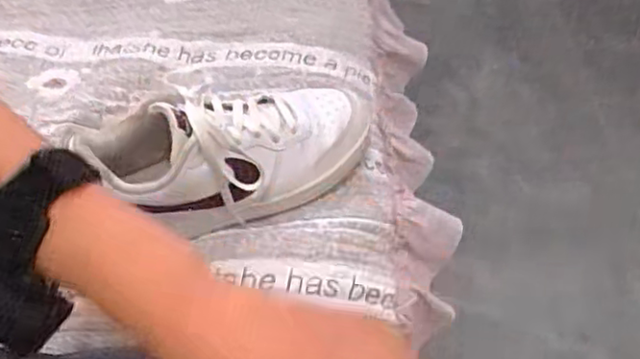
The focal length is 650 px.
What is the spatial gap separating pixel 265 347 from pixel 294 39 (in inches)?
17.15

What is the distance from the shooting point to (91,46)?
65.0 cm

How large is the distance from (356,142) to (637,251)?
584 millimetres

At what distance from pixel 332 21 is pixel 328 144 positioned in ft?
0.704

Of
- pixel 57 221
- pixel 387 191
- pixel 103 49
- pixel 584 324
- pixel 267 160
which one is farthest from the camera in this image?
pixel 584 324

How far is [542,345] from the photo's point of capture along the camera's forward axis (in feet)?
2.979

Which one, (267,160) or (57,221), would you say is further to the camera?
(267,160)

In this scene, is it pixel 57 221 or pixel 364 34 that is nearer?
pixel 57 221

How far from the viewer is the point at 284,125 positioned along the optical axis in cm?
52.5

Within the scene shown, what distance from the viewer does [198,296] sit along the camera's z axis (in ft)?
0.919

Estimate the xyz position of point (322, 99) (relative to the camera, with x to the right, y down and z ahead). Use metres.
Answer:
(0.002, -0.070, 0.564)

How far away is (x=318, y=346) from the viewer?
0.278 meters

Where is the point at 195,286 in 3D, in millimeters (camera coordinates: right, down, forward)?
(-54, 47, 281)

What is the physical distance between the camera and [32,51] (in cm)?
64.2

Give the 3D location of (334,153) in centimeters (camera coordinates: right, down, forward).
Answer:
(1.2, -2.2, 53.7)

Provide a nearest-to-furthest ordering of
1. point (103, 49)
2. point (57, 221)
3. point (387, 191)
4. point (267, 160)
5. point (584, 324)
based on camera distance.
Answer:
point (57, 221) → point (267, 160) → point (387, 191) → point (103, 49) → point (584, 324)

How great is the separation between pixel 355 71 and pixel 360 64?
17 millimetres

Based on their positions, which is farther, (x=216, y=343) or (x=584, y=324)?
(x=584, y=324)

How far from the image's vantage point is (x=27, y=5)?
68.7 cm

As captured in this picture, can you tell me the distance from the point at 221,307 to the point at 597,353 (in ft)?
2.520

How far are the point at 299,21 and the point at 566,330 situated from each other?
1.897 feet

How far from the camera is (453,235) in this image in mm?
591

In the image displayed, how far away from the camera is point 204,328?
0.917 ft
